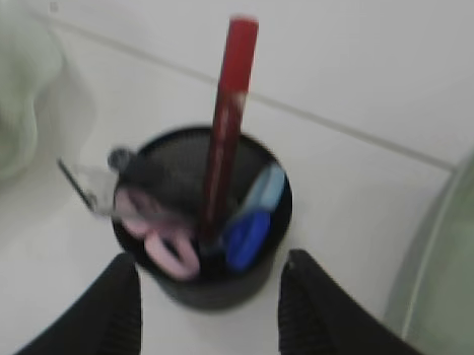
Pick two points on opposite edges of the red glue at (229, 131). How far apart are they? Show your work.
Actual size ≈ 1.1 cm
Edges: (212, 129), (239, 133)
Apparent size = √((239 − 212)² + (133 − 129)²) = 27 px
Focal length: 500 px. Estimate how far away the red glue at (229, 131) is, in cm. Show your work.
Distance from the camera = focal length × actual size ÷ apparent size = 500 × 1.1 ÷ 27 = 20.4 cm
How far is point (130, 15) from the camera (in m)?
0.419
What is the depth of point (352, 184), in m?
0.336
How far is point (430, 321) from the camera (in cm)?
29.2
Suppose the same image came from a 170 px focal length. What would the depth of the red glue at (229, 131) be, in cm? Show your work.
Distance from the camera = focal length × actual size ÷ apparent size = 170 × 1.1 ÷ 27 = 6.9 cm
